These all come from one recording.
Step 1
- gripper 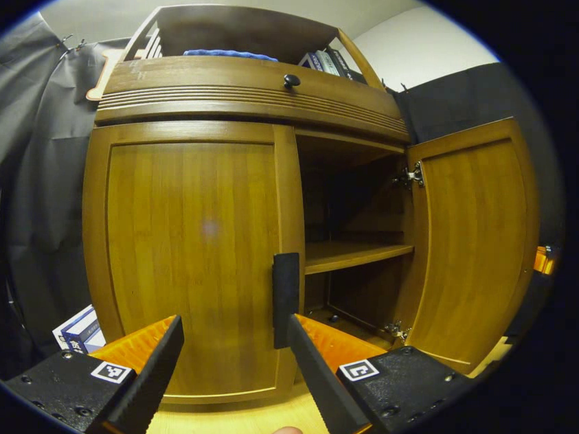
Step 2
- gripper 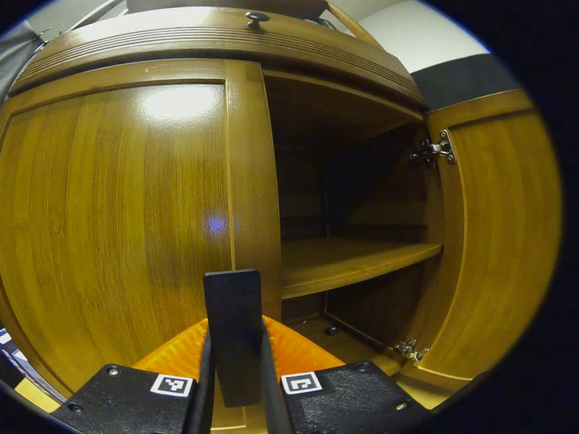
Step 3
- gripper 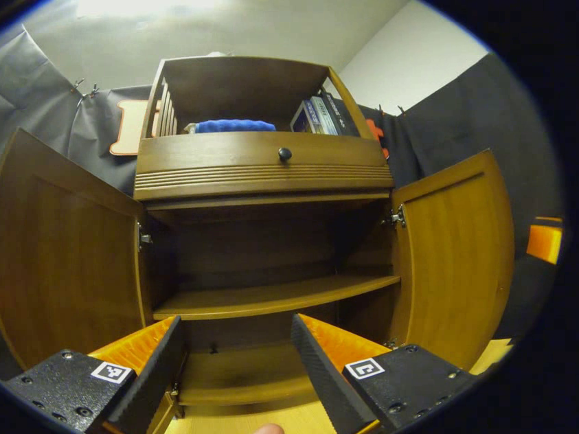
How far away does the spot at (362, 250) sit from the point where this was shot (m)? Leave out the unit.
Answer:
0.624
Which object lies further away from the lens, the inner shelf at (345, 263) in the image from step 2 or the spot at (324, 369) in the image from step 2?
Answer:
inner shelf at (345, 263) in the image from step 2
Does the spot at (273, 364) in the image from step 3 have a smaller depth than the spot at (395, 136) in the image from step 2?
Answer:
no
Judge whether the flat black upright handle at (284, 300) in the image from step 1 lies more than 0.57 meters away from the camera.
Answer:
no
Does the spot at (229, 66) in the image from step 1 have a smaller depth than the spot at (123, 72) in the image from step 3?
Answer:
yes
